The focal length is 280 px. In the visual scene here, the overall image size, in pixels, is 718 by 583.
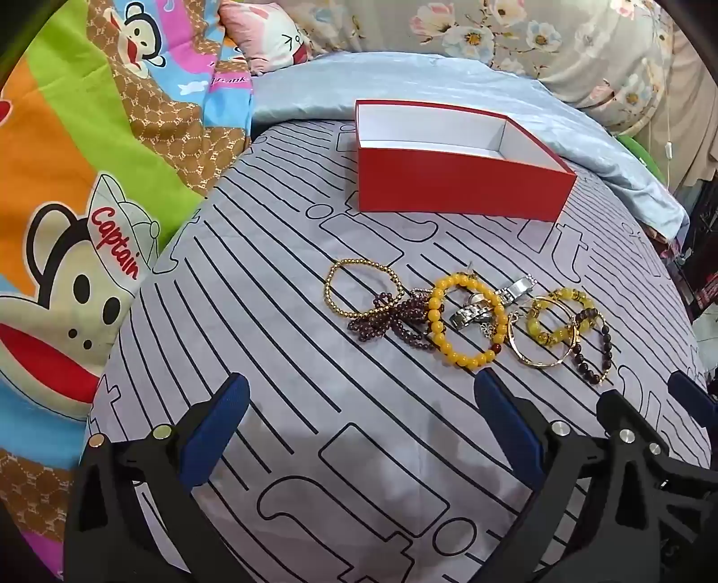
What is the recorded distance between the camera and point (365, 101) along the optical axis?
309mm

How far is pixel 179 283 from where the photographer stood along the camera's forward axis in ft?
0.663

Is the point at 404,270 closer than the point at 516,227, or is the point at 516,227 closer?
the point at 404,270

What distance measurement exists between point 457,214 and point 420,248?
0.220 ft

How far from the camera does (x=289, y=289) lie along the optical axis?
20.0 centimetres

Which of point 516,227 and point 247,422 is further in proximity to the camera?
point 516,227

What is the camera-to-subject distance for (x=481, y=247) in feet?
0.741

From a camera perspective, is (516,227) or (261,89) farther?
(261,89)

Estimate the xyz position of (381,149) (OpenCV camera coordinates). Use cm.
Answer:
(1.7, -11.3, 19.9)

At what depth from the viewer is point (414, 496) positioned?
118 mm

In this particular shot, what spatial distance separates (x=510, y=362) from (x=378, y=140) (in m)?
0.337

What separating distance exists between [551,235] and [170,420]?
37.7cm

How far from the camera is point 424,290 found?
19.8 centimetres

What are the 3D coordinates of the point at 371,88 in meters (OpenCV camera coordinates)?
(0.024, -0.413, 0.450)

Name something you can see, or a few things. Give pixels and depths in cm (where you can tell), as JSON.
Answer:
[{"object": "gold bangle", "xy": [541, 337]}, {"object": "open red box", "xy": [453, 189], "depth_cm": 22.9}, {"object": "yellow bead bracelet", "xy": [464, 321]}, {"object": "dark bead bracelet", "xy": [597, 350]}, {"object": "gold bead bracelet", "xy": [334, 292]}, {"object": "cartoon monkey blanket", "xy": [90, 179]}]

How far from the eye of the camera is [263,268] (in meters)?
0.211

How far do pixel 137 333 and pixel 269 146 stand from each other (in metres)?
0.314

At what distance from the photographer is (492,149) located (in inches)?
14.05
